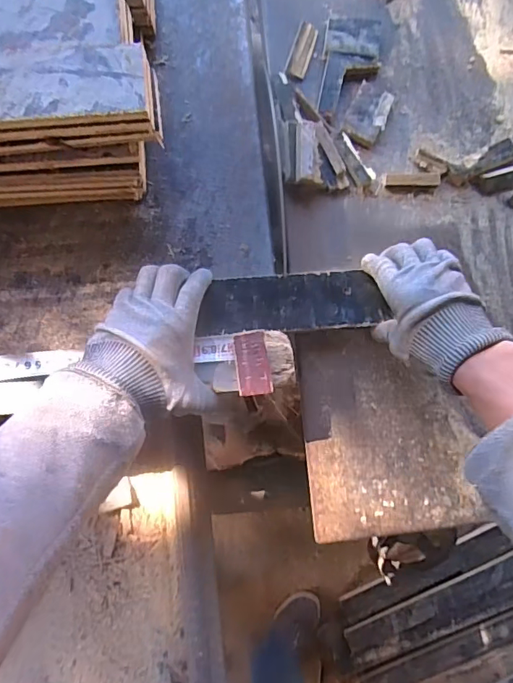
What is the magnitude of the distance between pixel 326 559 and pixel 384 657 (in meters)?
0.302

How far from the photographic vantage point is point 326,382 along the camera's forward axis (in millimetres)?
537

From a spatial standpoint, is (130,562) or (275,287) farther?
(130,562)

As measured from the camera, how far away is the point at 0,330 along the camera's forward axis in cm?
53.1

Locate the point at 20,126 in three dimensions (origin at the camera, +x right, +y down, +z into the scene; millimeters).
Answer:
(-201, -183, 414)

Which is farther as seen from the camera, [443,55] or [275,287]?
[443,55]

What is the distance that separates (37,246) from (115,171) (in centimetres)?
13.6

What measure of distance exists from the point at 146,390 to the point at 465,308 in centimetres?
28.7

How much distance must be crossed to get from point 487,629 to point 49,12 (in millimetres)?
1478

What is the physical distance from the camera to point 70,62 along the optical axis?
411 millimetres

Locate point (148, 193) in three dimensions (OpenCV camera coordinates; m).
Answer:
(-0.121, -0.165, 0.540)

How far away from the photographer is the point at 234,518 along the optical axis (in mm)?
1107

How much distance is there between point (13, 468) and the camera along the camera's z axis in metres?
0.316

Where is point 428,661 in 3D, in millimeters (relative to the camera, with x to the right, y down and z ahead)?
(422, 785, 1192)

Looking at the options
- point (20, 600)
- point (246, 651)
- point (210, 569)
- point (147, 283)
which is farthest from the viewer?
point (246, 651)

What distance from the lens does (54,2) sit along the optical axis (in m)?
0.416

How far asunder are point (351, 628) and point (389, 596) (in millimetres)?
118

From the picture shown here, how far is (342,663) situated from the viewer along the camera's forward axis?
117.0cm

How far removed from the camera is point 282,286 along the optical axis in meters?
0.515

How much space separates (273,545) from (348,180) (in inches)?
34.26

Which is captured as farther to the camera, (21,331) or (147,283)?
(21,331)

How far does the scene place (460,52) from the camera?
0.567 meters

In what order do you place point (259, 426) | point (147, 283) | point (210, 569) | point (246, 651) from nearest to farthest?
point (147, 283) → point (210, 569) → point (259, 426) → point (246, 651)
